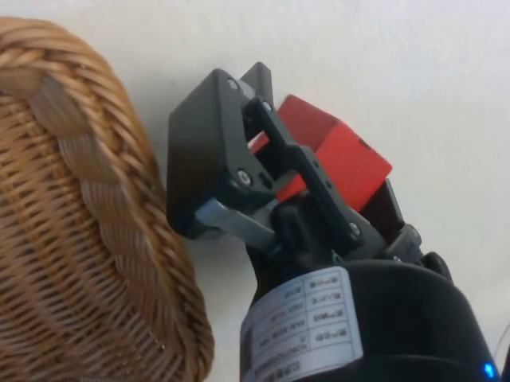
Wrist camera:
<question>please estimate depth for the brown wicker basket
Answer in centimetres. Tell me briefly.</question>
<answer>The estimated depth of the brown wicker basket from the camera is 24.8 cm.</answer>
